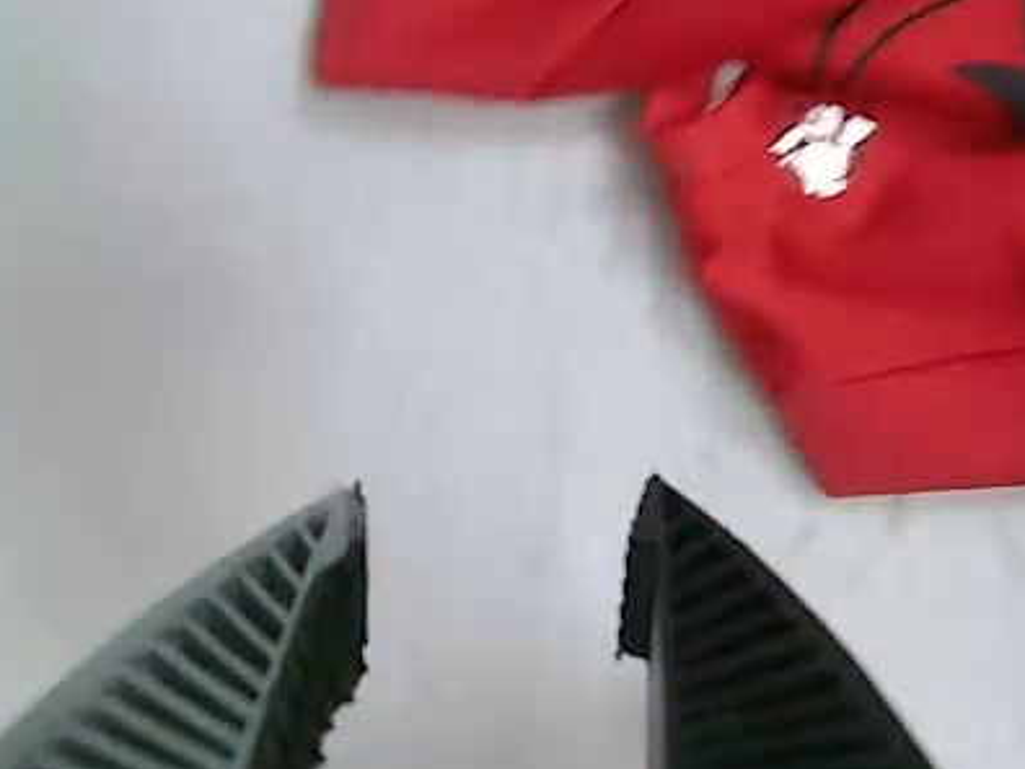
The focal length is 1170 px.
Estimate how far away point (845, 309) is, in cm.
26.2
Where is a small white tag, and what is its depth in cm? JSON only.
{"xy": [814, 151], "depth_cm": 27.2}
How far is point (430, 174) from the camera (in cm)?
30.3
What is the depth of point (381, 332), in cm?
30.2
